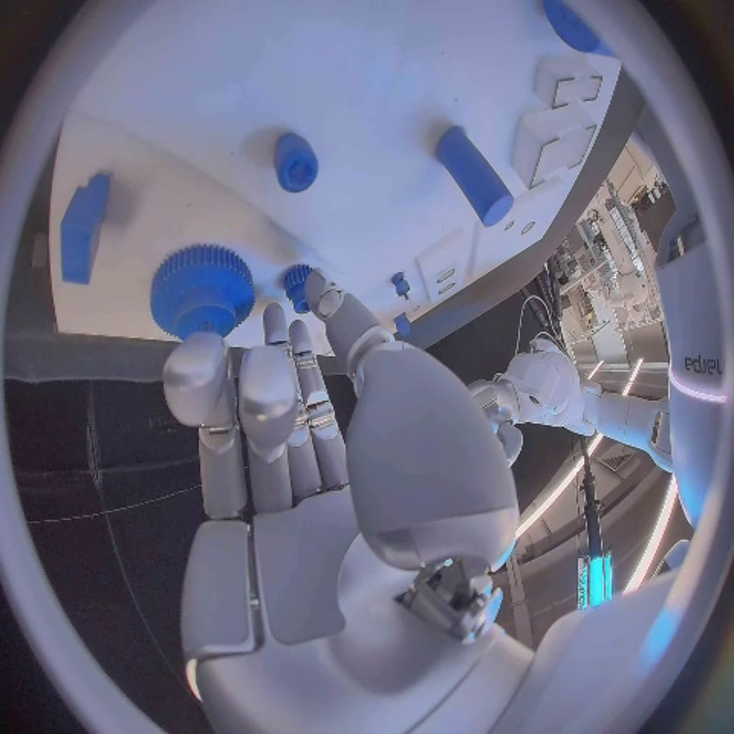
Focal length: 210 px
### Need the camera-distance difference: the point at <496, 324> minus the point at <390, 291>. [centimeters] Tell me briefly.
The point at <496, 324> is farther by 52.6 centimeters.

### Need the camera-distance difference: the point at <312, 263> minus the point at <370, 136>. [centimeters] Tell me briefly.
The point at <312, 263> is farther by 7.0 centimeters.

### Need the camera-distance difference: the point at <509, 311> minus the point at <328, 201>. [centimeters] Tell me briefly.
The point at <509, 311> is farther by 63.2 centimeters.

### If I'm looking through this camera, how far away is the point at <205, 312> in centimeters? Tell me briefly.
8.7 centimeters, roughly.

